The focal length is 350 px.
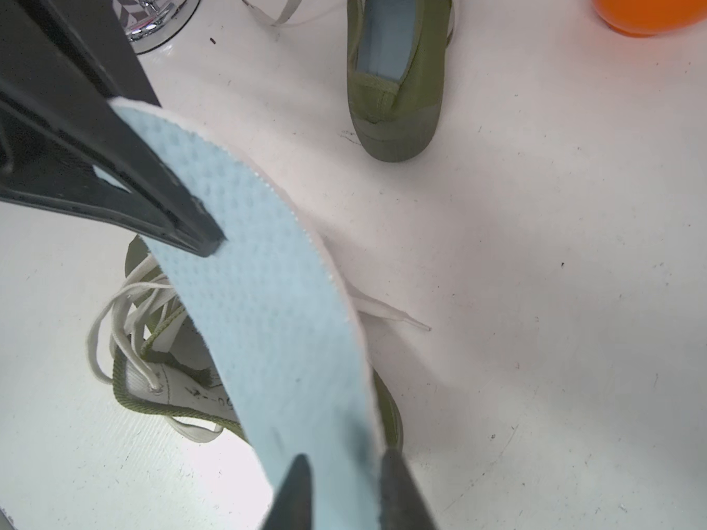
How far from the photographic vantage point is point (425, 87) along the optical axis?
10.40 inches

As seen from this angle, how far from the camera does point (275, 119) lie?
1.041 ft

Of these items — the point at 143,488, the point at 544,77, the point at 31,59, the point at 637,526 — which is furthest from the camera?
the point at 544,77

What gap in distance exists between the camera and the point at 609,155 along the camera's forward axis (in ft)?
0.90

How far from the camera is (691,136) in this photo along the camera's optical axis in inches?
10.72

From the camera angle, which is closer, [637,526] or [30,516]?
[637,526]

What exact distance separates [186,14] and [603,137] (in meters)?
0.42

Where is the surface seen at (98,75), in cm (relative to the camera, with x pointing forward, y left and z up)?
(8.5, 6.9, 4.8)

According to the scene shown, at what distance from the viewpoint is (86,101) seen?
8.0cm

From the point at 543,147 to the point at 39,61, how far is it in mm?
300

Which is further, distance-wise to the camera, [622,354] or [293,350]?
[622,354]

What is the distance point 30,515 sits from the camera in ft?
0.83

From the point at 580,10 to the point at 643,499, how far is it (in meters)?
0.33

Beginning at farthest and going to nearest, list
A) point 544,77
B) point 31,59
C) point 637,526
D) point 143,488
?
point 544,77 → point 143,488 → point 637,526 → point 31,59

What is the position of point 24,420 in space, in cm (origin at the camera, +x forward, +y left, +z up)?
(27.5, 29.4, -13.0)

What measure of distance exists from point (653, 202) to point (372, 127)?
0.629 feet

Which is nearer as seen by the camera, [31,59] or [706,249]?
[31,59]

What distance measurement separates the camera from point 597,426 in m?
0.23

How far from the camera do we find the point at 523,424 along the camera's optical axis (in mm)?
232

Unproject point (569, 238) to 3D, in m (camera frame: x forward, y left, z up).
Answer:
(0.261, -0.145, 0.017)

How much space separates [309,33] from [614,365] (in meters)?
0.35

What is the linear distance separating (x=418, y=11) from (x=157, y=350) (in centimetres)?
28.2

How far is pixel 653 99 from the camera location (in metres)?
0.28
